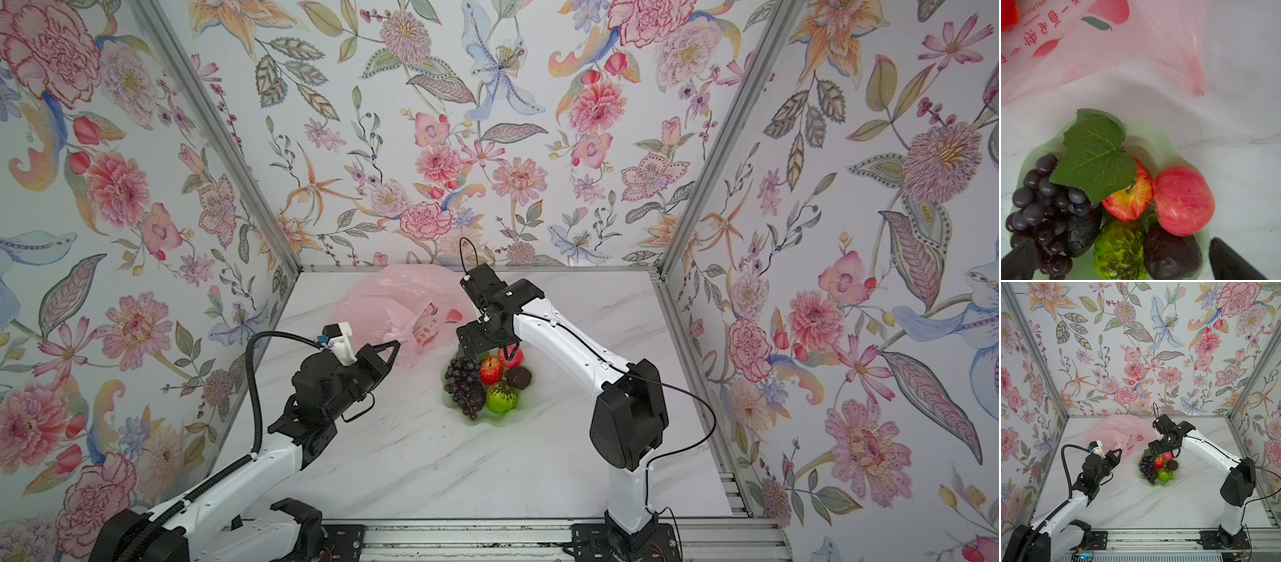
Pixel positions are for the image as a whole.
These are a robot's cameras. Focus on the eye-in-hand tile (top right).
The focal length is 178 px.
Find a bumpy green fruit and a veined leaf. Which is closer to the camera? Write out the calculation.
Bumpy green fruit: pixel (1119, 255), depth ~ 18.8 cm
Veined leaf: pixel (1096, 161), depth ~ 15.8 cm
Depths: 15.8 < 18.8
Answer: veined leaf
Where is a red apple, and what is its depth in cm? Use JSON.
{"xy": [1183, 201], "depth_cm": 14.9}
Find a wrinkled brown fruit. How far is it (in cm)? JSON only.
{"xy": [1171, 258], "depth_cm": 16.6}
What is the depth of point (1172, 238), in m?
0.173
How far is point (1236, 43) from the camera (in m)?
0.240
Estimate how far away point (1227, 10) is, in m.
0.238
